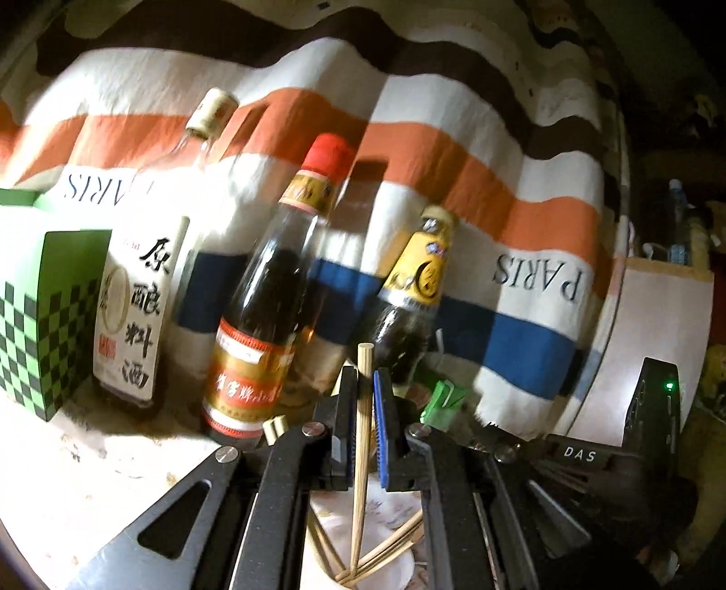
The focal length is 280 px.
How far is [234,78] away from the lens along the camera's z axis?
7.25 inches

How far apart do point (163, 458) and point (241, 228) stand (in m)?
0.18

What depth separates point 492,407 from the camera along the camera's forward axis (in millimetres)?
248

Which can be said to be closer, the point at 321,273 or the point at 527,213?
the point at 321,273

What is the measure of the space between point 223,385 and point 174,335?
2.48 inches

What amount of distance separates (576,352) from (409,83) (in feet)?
1.19

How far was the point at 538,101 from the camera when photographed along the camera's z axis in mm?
251

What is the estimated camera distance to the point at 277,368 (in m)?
0.19

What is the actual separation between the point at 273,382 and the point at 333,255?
0.12 metres

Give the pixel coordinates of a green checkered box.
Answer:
[50,318]

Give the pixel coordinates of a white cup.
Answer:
[404,567]

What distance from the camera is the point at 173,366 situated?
0.623 feet

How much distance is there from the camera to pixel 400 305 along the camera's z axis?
205mm

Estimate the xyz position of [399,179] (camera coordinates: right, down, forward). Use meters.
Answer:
(0.030, -0.099, 0.207)

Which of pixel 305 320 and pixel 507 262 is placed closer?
pixel 305 320

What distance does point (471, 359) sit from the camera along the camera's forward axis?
0.974 feet

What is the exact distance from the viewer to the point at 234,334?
6.82 inches

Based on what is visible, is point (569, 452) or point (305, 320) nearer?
point (569, 452)

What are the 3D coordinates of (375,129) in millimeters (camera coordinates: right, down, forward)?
(13, -157, 219)
